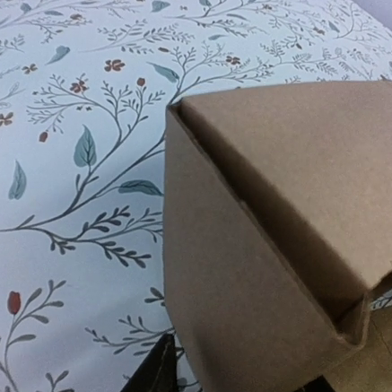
Question: Could you estimate how far the box located at (301, 186) is from the camera, in inches?
Answer: I'd say 2.1 inches.

Question: please estimate depth for pixel (151, 162)
(in inches)
Answer: Around 7.2 inches.

Question: Camera-to-pixel (153, 73) range, in inches?
Answer: Estimated at 8.8 inches.

